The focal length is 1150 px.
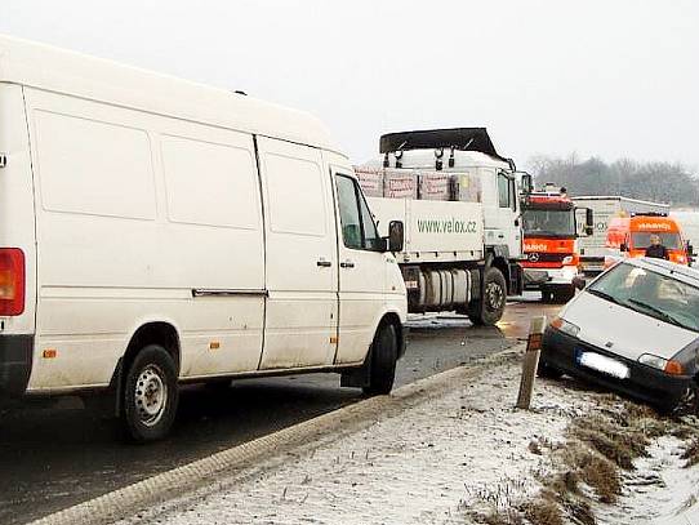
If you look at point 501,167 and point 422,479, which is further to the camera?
point 501,167

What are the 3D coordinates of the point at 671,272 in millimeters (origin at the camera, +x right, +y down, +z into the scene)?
(4006, 129, 14368)

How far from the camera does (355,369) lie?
11.6 metres

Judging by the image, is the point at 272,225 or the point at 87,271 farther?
the point at 272,225

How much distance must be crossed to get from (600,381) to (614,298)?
1500 mm

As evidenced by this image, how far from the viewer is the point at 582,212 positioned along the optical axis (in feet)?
105

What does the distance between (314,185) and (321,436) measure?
2582mm

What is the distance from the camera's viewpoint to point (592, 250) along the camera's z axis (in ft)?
167

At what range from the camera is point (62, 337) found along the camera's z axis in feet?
24.9

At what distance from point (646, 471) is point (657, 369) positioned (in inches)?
120

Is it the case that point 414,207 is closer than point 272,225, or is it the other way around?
point 272,225

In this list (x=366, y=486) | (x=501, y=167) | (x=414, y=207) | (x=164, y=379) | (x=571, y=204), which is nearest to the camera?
(x=366, y=486)

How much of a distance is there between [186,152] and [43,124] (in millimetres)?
1487

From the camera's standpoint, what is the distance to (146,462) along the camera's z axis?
808 centimetres

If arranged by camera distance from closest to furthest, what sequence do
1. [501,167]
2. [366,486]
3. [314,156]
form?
[366,486], [314,156], [501,167]

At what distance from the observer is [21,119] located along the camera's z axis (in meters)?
7.42

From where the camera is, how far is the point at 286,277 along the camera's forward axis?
10.1 metres

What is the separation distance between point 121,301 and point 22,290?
3.09 ft

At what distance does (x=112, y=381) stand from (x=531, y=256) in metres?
23.7

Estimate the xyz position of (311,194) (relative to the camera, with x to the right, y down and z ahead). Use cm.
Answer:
(-35, -63, 1058)

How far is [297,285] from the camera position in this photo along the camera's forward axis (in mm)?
10237

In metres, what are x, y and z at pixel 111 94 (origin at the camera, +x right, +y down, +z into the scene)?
(-1.70, -1.20, 8.22)

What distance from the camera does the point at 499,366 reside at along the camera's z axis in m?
14.8
